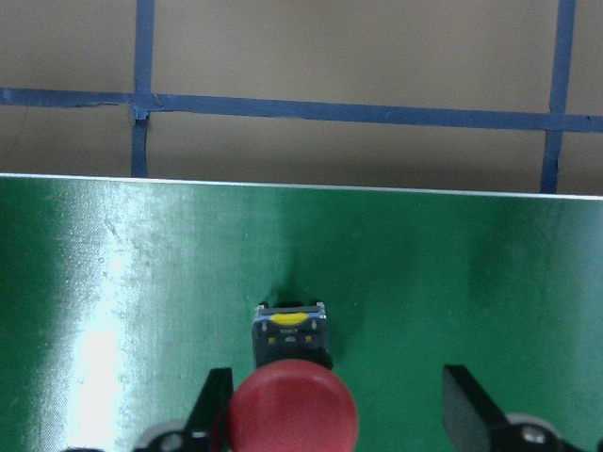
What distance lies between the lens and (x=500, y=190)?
263 millimetres

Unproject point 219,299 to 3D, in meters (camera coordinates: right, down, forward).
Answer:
(-0.038, 0.033, 0.199)

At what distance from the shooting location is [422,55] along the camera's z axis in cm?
25.4

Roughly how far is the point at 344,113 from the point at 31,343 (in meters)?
0.199

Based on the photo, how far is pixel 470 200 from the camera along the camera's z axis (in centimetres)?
19.4

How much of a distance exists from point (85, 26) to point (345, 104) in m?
0.156

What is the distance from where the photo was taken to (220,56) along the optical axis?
253 mm

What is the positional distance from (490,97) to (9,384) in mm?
292

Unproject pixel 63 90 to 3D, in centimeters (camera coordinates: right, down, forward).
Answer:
(-13.9, -7.9, 25.4)

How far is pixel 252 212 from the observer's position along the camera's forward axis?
194 mm

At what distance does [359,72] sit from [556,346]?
0.176 m

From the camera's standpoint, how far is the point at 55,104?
0.255 metres

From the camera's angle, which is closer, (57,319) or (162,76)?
(57,319)

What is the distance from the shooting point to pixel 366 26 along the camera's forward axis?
9.94 inches

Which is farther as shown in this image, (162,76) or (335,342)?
(162,76)

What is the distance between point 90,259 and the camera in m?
0.196

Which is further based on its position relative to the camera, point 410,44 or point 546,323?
point 410,44
